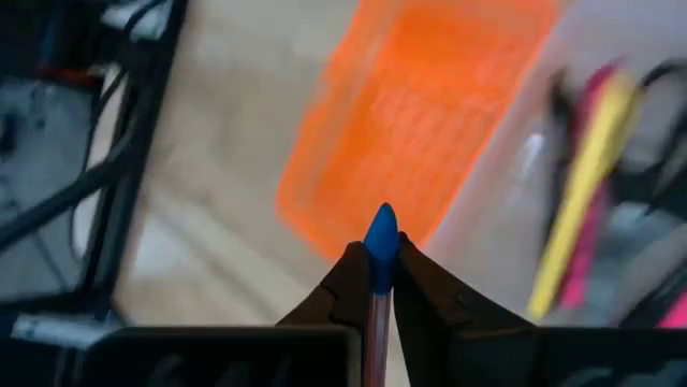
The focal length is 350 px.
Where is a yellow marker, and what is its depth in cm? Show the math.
Location: (604, 141)
Edge pixels: (540, 317), (627, 76)
Span in the image = sqrt((627 - 540)**2 + (317 - 76)**2) = 256 px
Physical span ~ 14.6 cm
Depth = focal length * physical span / span in the image = 350 * 14.6 / 256 = 20.0 cm
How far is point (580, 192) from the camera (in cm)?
19.4
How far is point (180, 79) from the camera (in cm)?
43.8
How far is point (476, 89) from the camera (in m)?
0.237
